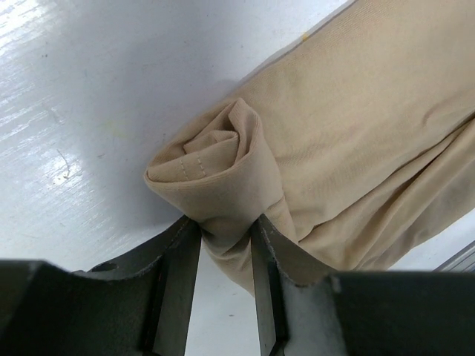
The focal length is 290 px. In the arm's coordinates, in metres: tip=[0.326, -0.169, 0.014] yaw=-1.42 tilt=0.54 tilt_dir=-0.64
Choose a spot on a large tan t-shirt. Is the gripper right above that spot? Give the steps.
Large tan t-shirt: pixel (345, 142)
Going straight down, the gripper lands at: (224, 214)
Error right in the picture ~ 0.073 m
Error up in the picture ~ 0.027 m
Picture right, in the arm's axes = (cos(yaw), sin(yaw)) = (cos(-1.42), sin(-1.42)) = (0.150, -0.989)
Picture up, in the arm's axes = (-sin(yaw), cos(yaw)) = (0.989, 0.150)
Move = error right * picture right + error up * picture up = 0.073 * (0.150, -0.989) + 0.027 * (0.989, 0.150) = (0.038, -0.068) m
Goal = tip + move = (0.326, -0.169) + (0.038, -0.068) = (0.364, -0.237) m
Length of the move = sqrt(0.038**2 + (-0.068)**2) = 0.078 m
Lined up (within 0.02 m)? 0.078 >= 0.02, so no
